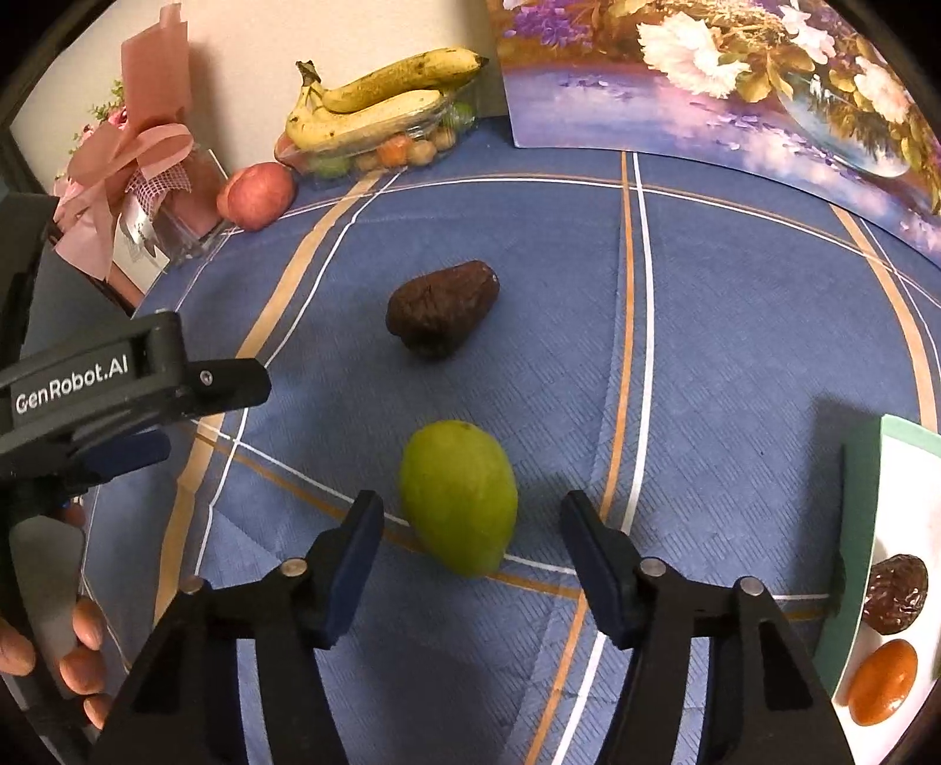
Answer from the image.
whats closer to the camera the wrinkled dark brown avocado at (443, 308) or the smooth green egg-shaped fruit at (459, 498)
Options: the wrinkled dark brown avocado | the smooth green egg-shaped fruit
the smooth green egg-shaped fruit
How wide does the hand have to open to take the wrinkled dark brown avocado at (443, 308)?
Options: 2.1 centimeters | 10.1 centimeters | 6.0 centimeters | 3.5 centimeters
3.5 centimeters
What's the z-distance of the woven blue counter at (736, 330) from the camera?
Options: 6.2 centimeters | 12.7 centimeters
12.7 centimeters
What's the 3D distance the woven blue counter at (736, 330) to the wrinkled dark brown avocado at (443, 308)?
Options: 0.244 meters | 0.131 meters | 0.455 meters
0.131 meters
